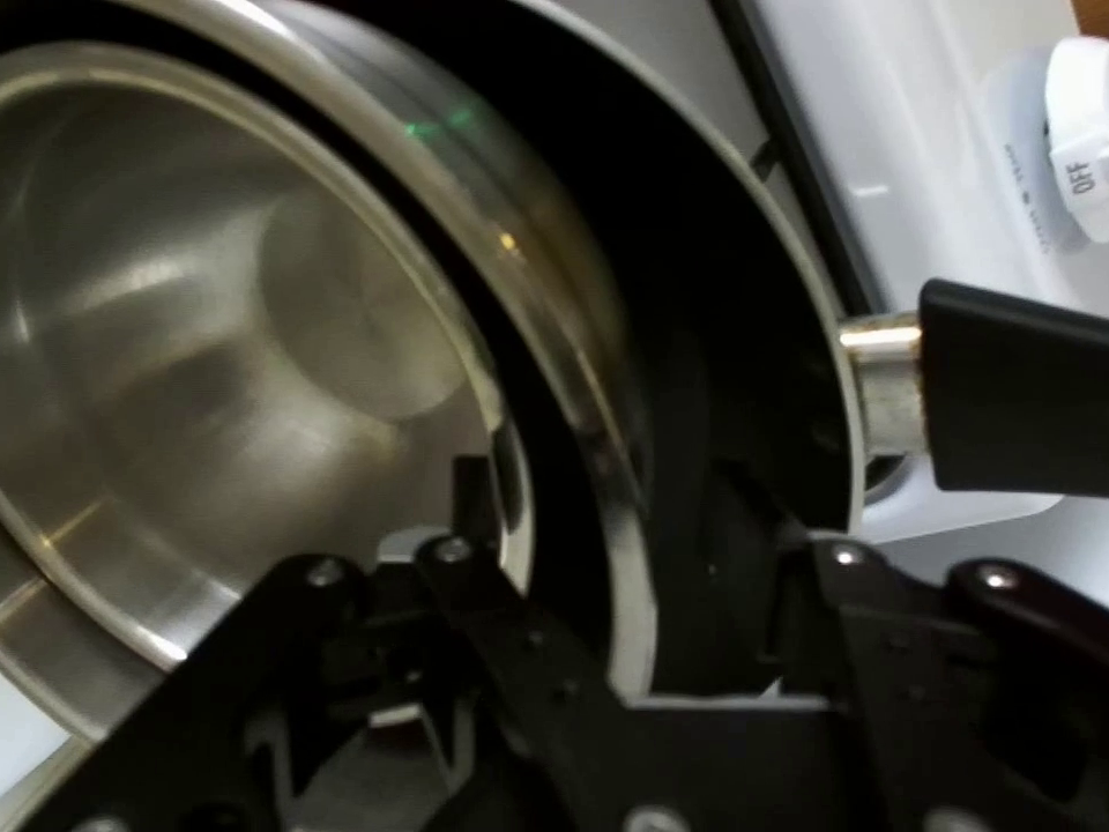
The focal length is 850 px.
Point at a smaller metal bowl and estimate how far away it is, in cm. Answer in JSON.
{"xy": [203, 365], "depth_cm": 25.8}
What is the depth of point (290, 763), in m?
0.101
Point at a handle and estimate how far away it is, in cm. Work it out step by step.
Location: (1046, 377)
Endpoints: (1039, 491), (1050, 306)
Apparent size = sqrt((1050 - 1039)**2 + (491 - 306)**2) = 185 px
True size ~ 3.9 cm
Depth = focal length * true size / apparent size = 850 * 3.9 / 185 = 17.9 cm
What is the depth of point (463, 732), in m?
0.107
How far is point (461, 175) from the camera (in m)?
0.127
